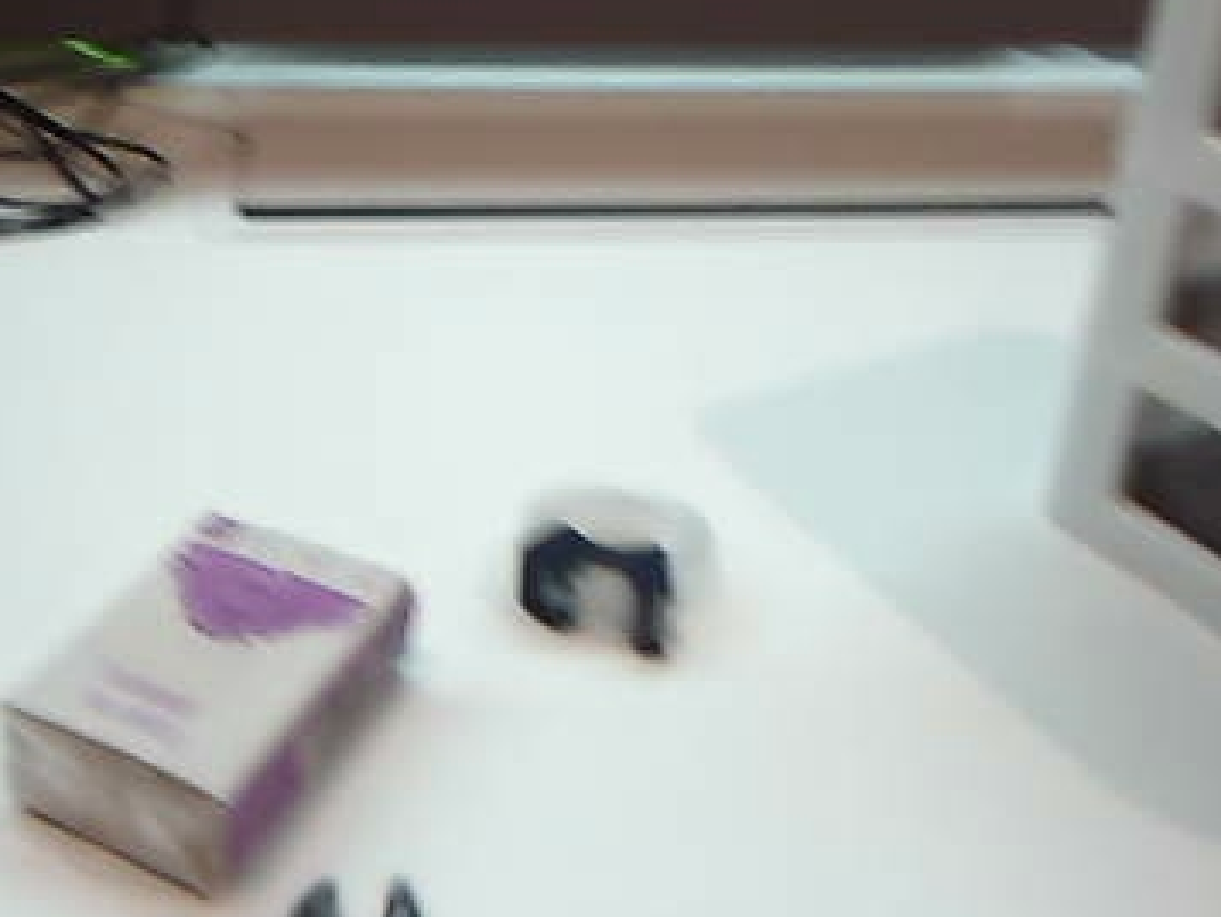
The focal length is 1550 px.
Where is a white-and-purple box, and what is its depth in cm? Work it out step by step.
Position in the image: (169, 737)
Edge pixels: (84, 834), (319, 545)
Size in pixels = √((319 − 84)² + (834 − 545)²) = 372 px
Physical size ≈ 7.7 cm
Depth = focal length × physical size ÷ size in pixels = 1550 × 7.7 ÷ 372 = 32.1 cm
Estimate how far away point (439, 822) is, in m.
0.31
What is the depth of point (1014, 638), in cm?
37.3
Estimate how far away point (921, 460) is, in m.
0.44
